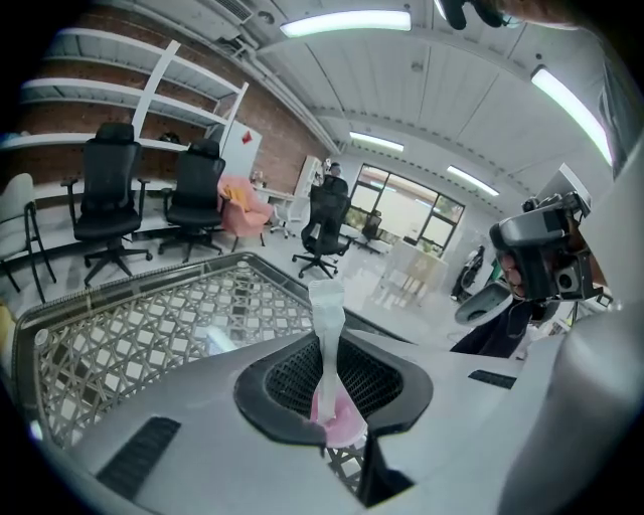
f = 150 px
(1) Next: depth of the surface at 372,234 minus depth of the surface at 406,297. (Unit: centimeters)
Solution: 207
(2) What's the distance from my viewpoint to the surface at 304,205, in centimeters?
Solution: 308
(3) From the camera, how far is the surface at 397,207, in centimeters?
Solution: 418
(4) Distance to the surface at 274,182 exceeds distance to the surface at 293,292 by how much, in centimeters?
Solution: 265
